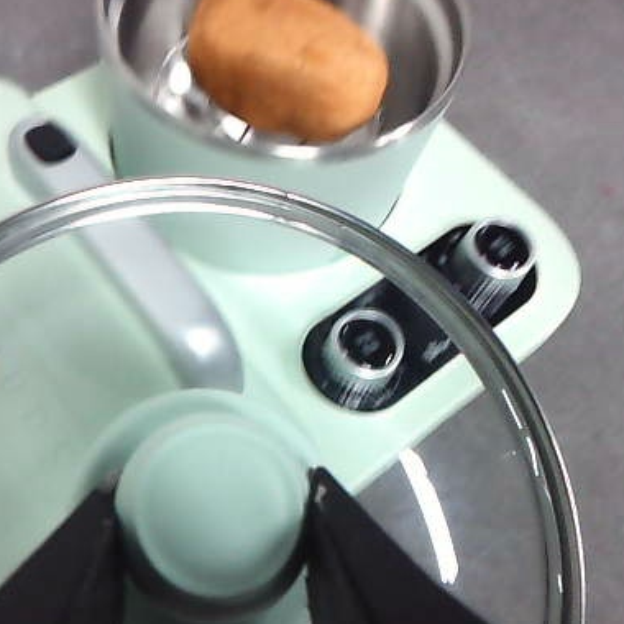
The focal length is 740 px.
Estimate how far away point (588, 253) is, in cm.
44.4
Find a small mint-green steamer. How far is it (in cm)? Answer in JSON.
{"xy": [276, 171], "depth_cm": 28.7}
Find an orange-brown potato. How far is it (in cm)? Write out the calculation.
Position in the image: (288, 58)
Endpoints: (189, 31), (383, 92)
Span in pixels = √((383 − 189)² + (92 − 31)²) = 203 px
Actual span ≈ 8.8 cm
Distance from the camera = focal length × actual span / span in pixels = 740 × 8.8 / 203 = 32.1 cm
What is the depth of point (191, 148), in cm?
29.1
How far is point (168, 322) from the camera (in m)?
0.27
